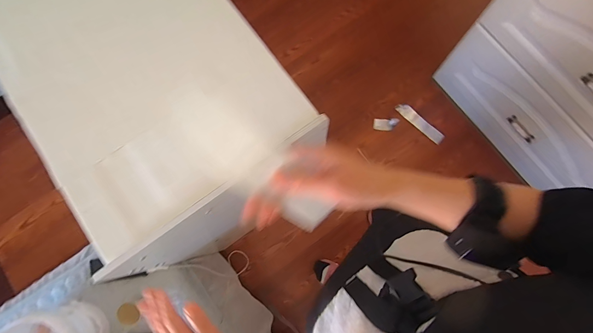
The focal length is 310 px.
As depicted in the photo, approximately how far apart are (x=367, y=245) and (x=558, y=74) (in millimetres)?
778

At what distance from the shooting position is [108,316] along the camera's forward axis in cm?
83.0

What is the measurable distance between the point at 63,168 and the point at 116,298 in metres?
0.42

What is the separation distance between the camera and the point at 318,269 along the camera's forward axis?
1240mm

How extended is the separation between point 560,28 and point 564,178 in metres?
0.57

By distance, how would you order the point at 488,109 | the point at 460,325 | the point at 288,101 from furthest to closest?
the point at 488,109 > the point at 288,101 > the point at 460,325

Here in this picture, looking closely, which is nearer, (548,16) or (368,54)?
(548,16)

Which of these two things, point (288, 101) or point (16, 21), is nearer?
point (288, 101)

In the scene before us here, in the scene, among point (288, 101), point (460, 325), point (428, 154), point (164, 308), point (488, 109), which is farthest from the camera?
point (428, 154)

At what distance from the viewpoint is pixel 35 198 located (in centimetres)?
131.2

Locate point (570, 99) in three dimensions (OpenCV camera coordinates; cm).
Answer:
(81.8, -19.9, 88.9)

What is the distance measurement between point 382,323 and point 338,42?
130.5 cm

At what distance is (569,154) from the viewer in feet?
3.32

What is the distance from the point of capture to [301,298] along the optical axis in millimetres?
1250

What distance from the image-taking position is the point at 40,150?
2.056 ft

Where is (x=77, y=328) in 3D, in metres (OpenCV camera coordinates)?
(-0.500, 0.372, 0.716)

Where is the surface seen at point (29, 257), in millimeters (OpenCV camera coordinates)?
(-1076, 369, 1274)

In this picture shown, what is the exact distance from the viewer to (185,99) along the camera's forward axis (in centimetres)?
66.9

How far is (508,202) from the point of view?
1.017 ft

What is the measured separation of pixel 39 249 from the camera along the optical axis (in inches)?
50.59

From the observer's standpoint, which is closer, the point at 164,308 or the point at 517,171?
the point at 164,308

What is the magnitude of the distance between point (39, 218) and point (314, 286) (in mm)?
1167

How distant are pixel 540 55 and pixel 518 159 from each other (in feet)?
1.58
